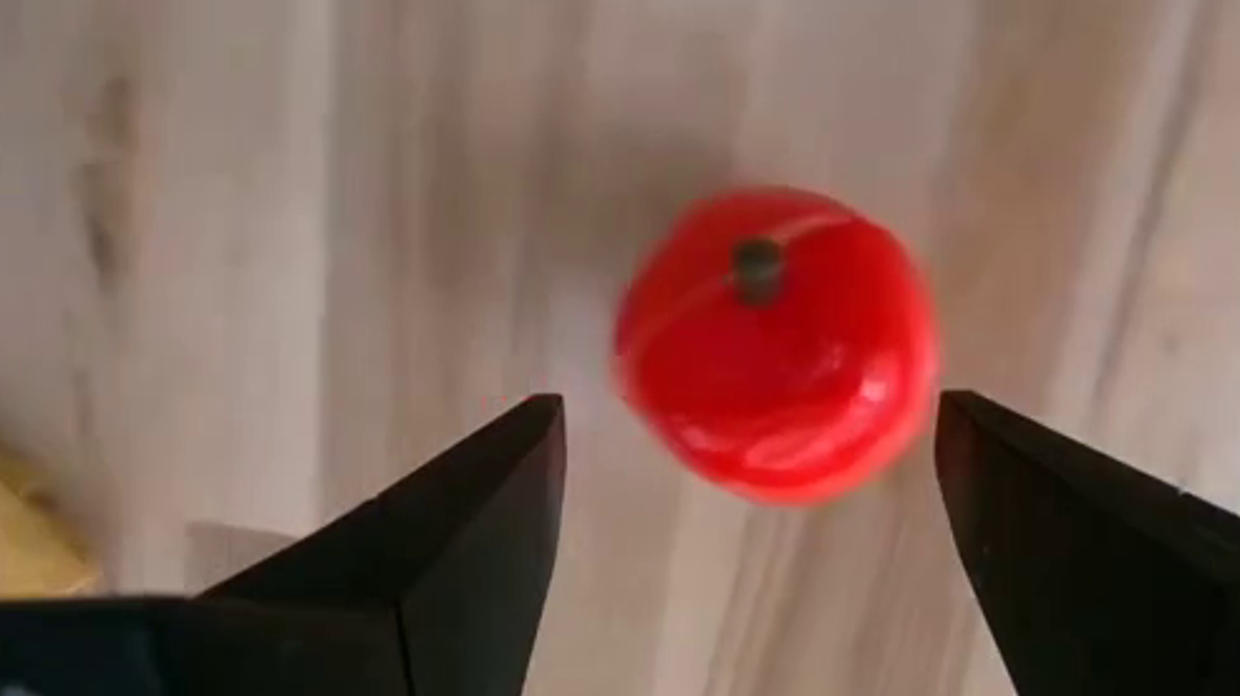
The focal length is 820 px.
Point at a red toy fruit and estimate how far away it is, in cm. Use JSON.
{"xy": [780, 344], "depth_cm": 13.0}
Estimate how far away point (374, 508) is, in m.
0.073
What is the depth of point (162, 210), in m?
0.184
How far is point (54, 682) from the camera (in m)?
0.036
